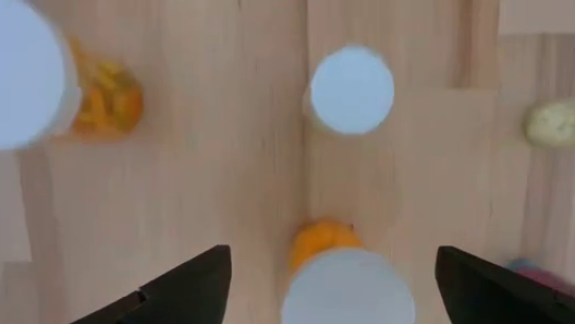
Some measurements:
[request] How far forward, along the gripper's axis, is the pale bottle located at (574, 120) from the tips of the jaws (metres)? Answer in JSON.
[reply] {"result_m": 0.061}
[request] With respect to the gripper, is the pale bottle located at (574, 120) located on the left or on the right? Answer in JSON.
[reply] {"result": "right"}
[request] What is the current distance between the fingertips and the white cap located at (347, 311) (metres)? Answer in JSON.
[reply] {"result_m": 0.018}
